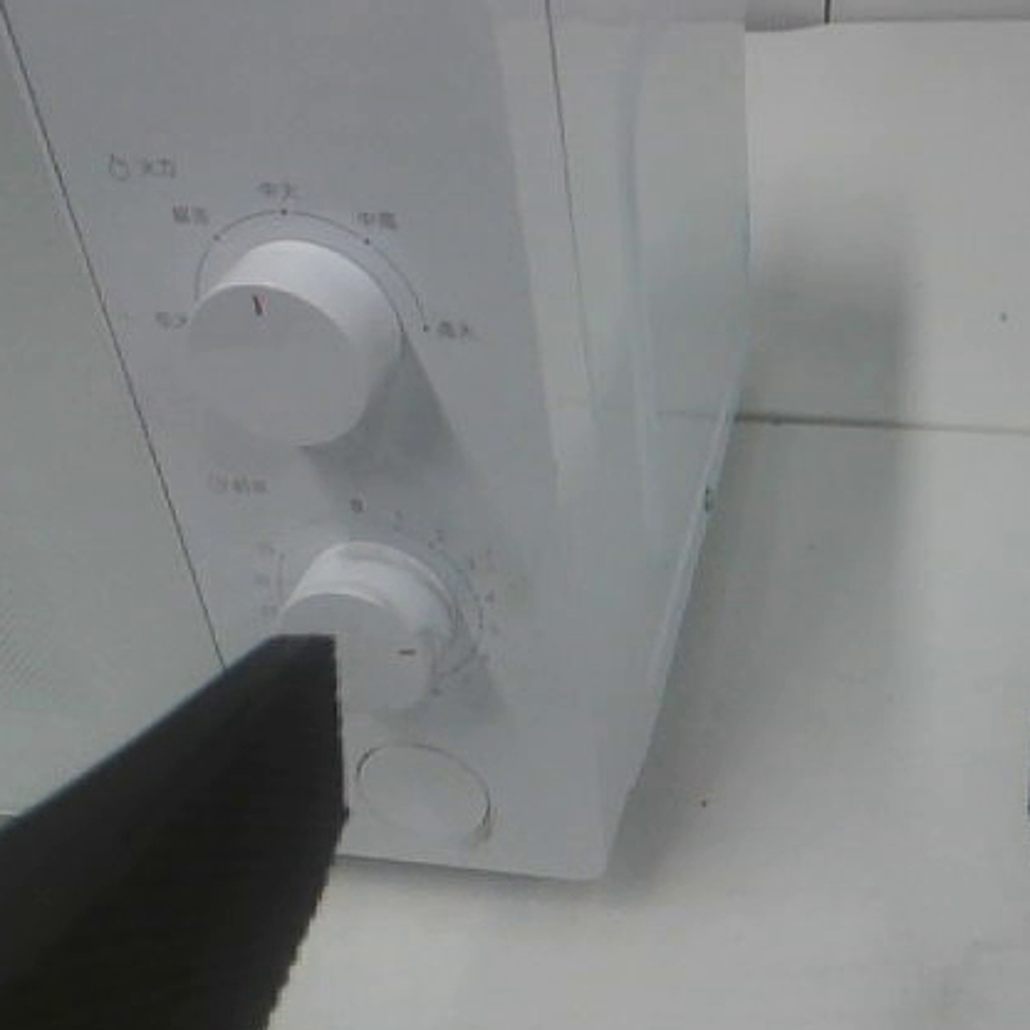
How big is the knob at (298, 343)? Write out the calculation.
Real span ≈ 3.5 cm
Endpoints: (208, 291), (377, 390)
Span in the image = √((377 − 208)² + (390 − 291)²) = 196 px
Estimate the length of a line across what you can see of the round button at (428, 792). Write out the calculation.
Real span ≈ 3.5 cm
Endpoints: (363, 760), (485, 821)
Span in the image = √((485 − 363)² + (821 − 760)²) = 136 px
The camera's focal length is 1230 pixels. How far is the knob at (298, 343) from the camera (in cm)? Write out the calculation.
Distance from the camera = focal length × real span ÷ span in the image = 1230 × 3.5 ÷ 196 = 22.0 cm
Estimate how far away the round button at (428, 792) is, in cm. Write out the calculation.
Distance from the camera = focal length × real span ÷ span in the image = 1230 × 3.5 ÷ 136 = 31.7 cm
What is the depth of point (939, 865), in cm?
35.0
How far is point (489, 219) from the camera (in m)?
0.23
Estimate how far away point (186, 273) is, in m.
0.25
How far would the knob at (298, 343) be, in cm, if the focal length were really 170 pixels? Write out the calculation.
Distance from the camera = focal length × real span ÷ span in the image = 170 × 3.5 ÷ 196 = 3.0 cm
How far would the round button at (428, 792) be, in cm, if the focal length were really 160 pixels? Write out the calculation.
Distance from the camera = focal length × real span ÷ span in the image = 160 × 3.5 ÷ 136 = 4.1 cm
